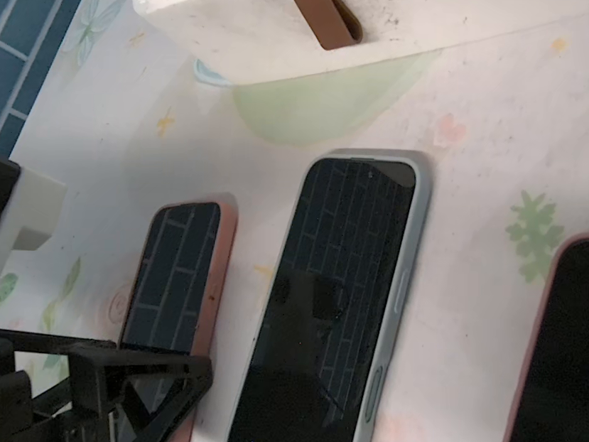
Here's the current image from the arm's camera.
Please tell me the depth of the spot at pixel x=468, y=218 as seen from the camera. Measure in mm. Leave out the unit.
Answer: 201
Let me know the depth of the spot at pixel x=471, y=259. Measure in mm. Leave out the unit.
Answer: 195
What depth would a depth sensor at the camera report for the spot at pixel x=322, y=299? Measure in mm. Leave out the unit.
Answer: 230
The spot at pixel x=272, y=89 is how far from the camera? Measure in mm. Leave out the unit.
Answer: 322
How far is the spot at pixel x=450, y=324 from where the picture was taken? Measure in mm. Leave out the unit.
Answer: 193
How far is the spot at pixel x=555, y=148 located from the spot at pixel x=450, y=324? Measure in mm. Leave out the unit.
Answer: 81
What distance is the spot at pixel x=555, y=148 from the camera at? Measure in mm. Leave out the unit.
Answer: 183
Distance of the spot at pixel x=551, y=246 from the lens? Measure in mm. Leave out the unit.
Answer: 175
